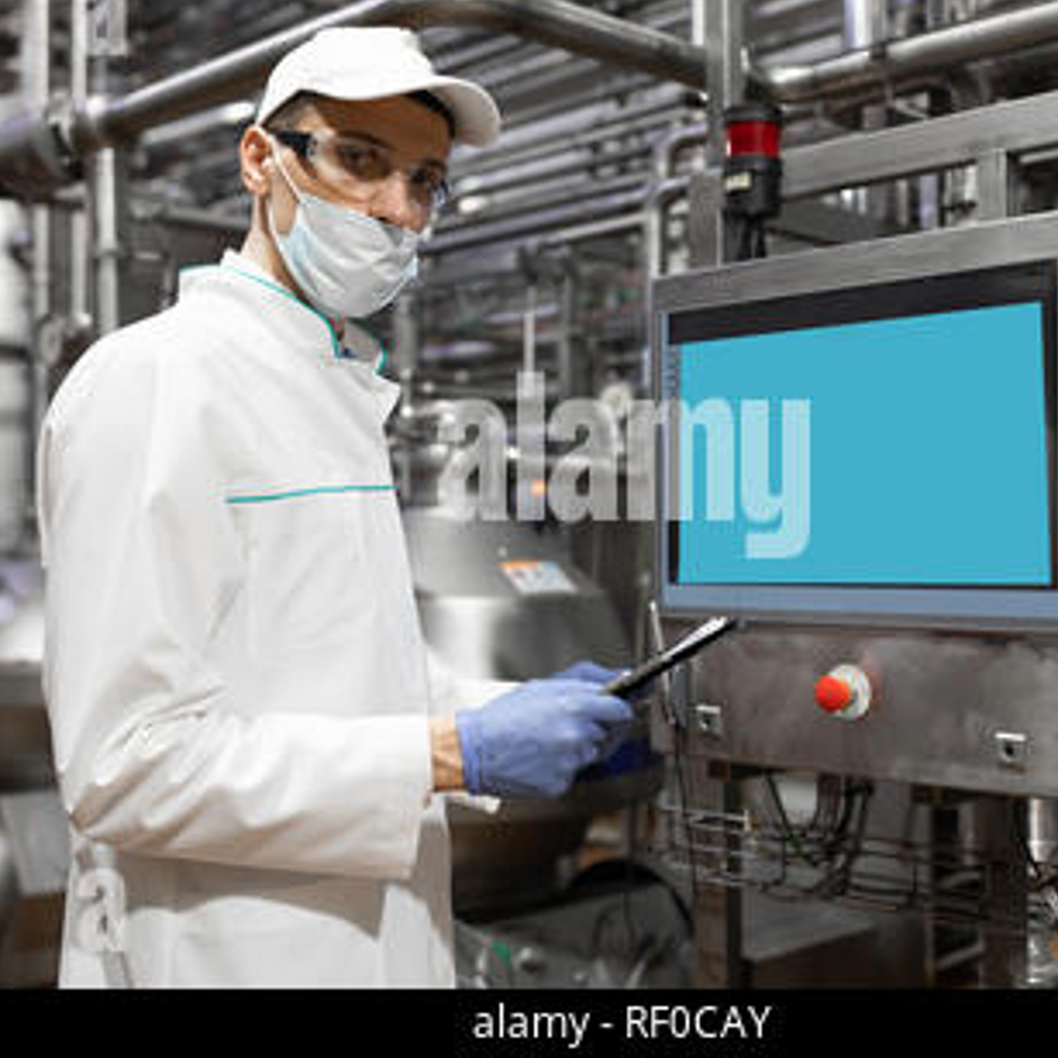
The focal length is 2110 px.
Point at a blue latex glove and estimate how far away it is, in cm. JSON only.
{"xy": [539, 735], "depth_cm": 191.8}
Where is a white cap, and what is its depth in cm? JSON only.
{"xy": [377, 77], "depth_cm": 199.7}
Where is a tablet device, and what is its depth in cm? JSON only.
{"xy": [670, 656], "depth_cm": 203.7}
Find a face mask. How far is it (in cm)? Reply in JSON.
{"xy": [346, 256], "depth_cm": 206.9}
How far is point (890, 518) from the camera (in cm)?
222.0
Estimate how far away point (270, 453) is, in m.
1.957
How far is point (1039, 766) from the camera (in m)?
2.104
